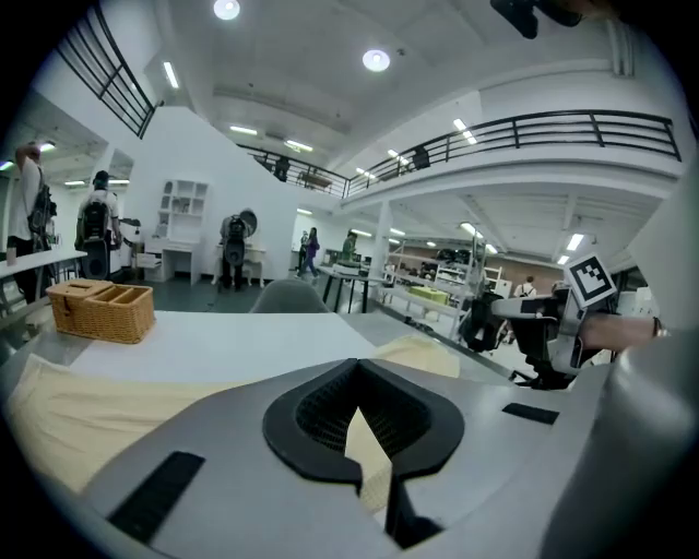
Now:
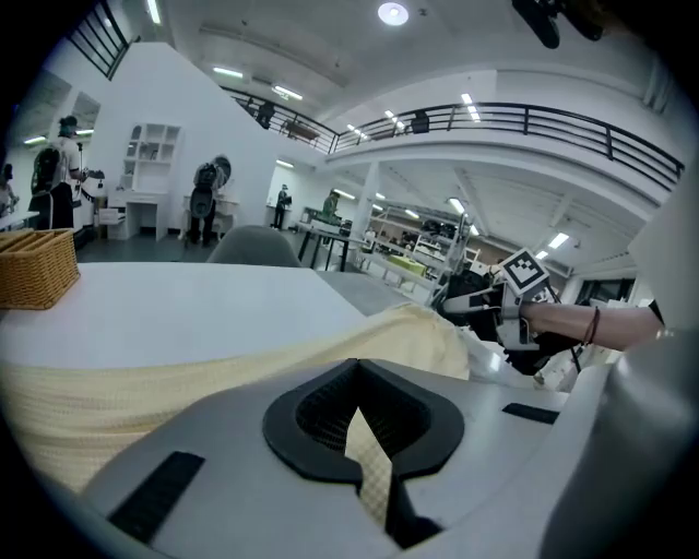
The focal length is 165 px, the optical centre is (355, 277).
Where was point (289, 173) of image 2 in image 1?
[309, 219]
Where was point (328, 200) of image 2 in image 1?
[346, 241]
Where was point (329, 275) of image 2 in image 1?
[349, 317]
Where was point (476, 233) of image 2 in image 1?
[495, 251]
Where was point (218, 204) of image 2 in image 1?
[247, 253]
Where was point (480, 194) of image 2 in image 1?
[489, 214]
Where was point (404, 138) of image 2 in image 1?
[409, 175]
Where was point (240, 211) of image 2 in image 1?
[268, 258]
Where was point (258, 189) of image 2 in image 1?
[282, 237]
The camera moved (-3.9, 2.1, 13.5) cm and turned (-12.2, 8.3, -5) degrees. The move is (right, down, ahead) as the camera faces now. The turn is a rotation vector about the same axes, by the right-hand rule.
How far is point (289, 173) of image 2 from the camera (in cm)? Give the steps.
Match in image 1: (309, 219)
Lens distortion: too large to triangulate
Depth by eye ≈ 495.9 cm
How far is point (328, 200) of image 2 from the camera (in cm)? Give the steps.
Match in image 1: (346, 241)
Lens distortion: small
Corrected for the turn = (346, 241) rotated by (12.2, -8.3, 5) degrees = (325, 199)
Disparity in x = 325 − 328 = -3 px, too small to triangulate
Depth by eye ≈ 426.7 cm
